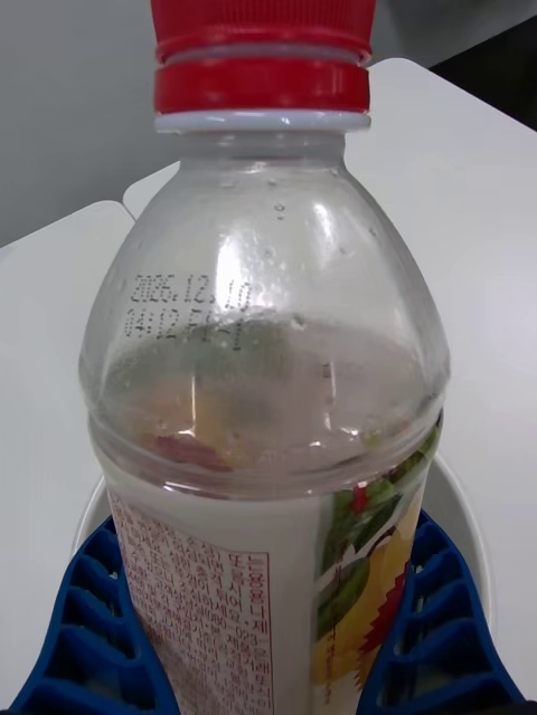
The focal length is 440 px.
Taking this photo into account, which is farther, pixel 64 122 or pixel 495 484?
pixel 64 122

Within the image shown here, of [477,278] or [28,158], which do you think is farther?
[28,158]

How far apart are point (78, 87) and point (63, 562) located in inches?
52.67

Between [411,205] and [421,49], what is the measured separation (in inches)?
71.03

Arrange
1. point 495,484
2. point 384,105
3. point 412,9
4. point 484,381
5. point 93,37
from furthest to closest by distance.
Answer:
point 412,9
point 93,37
point 384,105
point 484,381
point 495,484

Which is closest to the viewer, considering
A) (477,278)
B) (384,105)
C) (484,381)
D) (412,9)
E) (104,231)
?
(484,381)

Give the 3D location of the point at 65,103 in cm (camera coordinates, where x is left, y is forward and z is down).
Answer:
(58.0, 127.0, -75.5)

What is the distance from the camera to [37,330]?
57.4 centimetres

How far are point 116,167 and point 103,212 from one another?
0.961m

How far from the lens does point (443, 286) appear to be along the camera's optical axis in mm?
557

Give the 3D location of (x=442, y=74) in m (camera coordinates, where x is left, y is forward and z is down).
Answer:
(-0.834, 2.028, -1.342)

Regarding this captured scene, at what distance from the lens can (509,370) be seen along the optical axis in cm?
49.4

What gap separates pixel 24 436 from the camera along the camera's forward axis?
0.500m

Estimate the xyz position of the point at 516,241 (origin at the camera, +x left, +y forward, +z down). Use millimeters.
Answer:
(-336, 580, -159)

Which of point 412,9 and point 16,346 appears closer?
point 16,346

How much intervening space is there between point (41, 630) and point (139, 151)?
4.868 ft

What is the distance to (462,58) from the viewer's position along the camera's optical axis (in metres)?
2.071

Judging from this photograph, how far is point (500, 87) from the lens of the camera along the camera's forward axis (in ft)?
6.383

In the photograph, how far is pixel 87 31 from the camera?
3.878 ft

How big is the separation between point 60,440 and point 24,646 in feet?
0.649

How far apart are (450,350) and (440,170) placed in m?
0.314

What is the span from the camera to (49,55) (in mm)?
1171

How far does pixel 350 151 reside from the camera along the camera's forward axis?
0.695m
